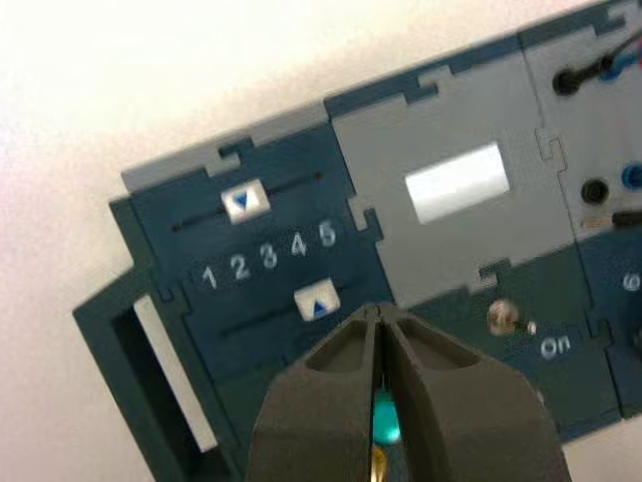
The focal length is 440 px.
how about the top slider seen at column 246, row 201, is it farther than 0.3 m from the camera
True or false?
False.

What's the depth to the bottom slider seen at column 317, row 299, in metres? Answer in a sentence.
The distance between the lens and the bottom slider seen at column 317, row 299 is 0.202 m.

Next: point column 584, row 319 or point column 166, row 44, which is closer to the camera? Answer in a sentence.
From the camera's viewpoint, the closer of point column 584, row 319 and point column 166, row 44 is point column 584, row 319.

how far between point column 290, row 71 and the top slider seen at column 246, row 201
Measure in metres. Answer in a sentence.
The distance separating point column 290, row 71 and the top slider seen at column 246, row 201 is roughly 0.130 m.

Nearer to camera: point column 290, row 71, or point column 535, row 194? Answer in a sentence.
When point column 290, row 71 and point column 535, row 194 are compared by distance to the camera, the closer is point column 535, row 194.

What is the depth value of point column 24, row 336, in metres? Answer in a sentence.
Along the camera's viewing axis, point column 24, row 336 is 0.302 m out.

